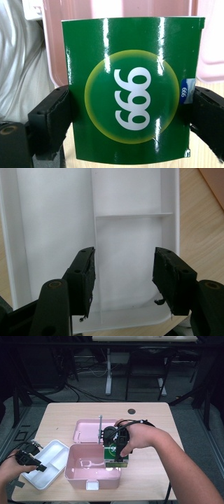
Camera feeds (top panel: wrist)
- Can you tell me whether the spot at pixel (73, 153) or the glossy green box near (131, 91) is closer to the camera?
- The glossy green box near (131, 91)
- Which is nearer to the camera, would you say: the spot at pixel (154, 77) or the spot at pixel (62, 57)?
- The spot at pixel (154, 77)
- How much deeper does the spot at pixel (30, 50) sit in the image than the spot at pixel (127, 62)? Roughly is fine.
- Approx. 0.28 meters
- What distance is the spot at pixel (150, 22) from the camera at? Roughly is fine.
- Approx. 0.07 meters
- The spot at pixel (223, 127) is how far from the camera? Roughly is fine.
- Approx. 0.07 meters
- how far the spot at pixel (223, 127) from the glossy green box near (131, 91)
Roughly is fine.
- Approx. 0.04 meters
